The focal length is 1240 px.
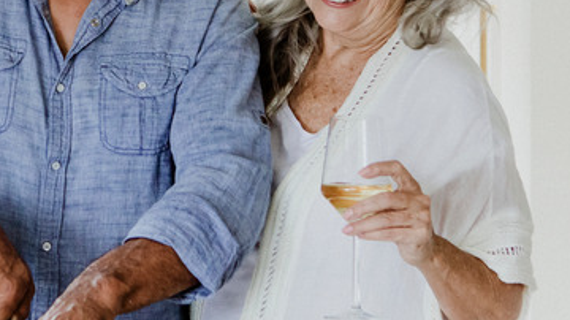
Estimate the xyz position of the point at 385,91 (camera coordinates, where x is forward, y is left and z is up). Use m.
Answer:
(1.84, -0.15, 0.10)

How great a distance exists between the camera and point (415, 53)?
6.09ft

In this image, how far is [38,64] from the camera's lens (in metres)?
1.82

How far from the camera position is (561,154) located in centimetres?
387

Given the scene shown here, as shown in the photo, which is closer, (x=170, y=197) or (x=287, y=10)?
(x=170, y=197)

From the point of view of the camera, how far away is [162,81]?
183cm

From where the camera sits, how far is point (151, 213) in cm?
164

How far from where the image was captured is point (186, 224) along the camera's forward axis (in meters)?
1.62

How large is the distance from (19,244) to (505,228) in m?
0.70

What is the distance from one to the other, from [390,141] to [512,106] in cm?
234

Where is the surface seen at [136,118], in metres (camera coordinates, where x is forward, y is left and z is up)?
(1.81, 0.22, 0.06)

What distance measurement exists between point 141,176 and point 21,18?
30 cm

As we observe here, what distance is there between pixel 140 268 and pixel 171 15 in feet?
1.57

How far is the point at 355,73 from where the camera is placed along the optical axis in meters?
1.89

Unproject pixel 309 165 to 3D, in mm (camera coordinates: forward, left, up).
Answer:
(1804, -35, -8)

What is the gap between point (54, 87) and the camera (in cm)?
181

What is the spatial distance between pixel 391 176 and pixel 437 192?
0.87 ft

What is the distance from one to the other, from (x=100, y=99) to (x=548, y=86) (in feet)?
7.62

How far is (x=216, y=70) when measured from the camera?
1.83 metres
